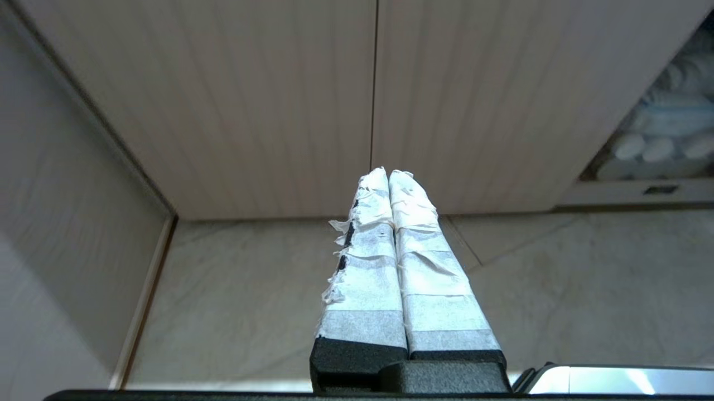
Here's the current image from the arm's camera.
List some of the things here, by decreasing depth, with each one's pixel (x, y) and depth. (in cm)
1. white rolled towel: [612, 169], 82.5 cm
2. white rolled towel: [645, 170], 82.5 cm
3. white rolled towel: [681, 167], 81.9 cm
4. white rolled towel: [657, 149], 77.3 cm
5. white rolled towel: [629, 146], 76.1 cm
6. beige wooden cabinet: [232, 109], 56.8 cm

